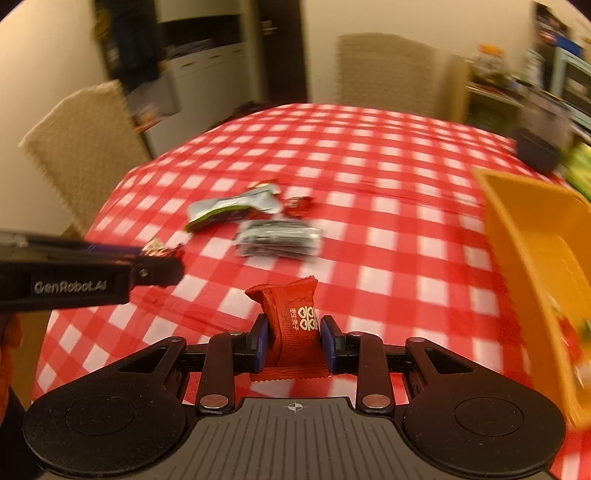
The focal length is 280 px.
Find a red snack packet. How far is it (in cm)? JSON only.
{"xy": [294, 355], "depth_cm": 12.5}
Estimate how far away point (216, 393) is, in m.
0.060
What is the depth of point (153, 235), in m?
0.309
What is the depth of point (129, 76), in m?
1.492
